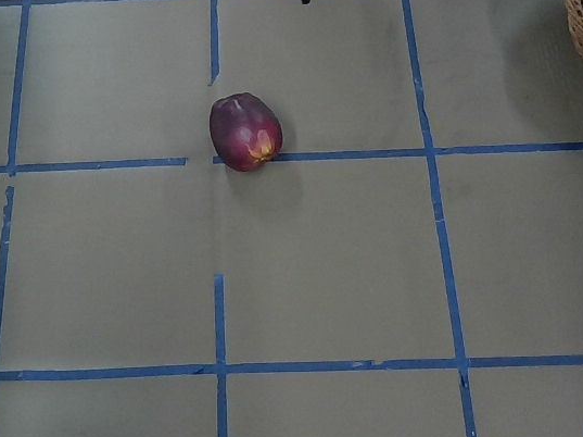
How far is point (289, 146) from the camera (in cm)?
88.6
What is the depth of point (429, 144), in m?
0.877
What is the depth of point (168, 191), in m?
0.873
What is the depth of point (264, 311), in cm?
80.6
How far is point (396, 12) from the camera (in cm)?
95.1
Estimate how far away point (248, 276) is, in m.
0.825
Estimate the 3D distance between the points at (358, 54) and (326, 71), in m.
0.047
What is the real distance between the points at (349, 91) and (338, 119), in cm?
3.9
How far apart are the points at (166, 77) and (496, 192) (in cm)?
40.8
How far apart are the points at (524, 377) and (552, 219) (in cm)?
18.0
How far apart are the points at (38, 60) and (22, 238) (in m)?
0.235
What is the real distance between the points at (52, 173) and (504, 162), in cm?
52.1
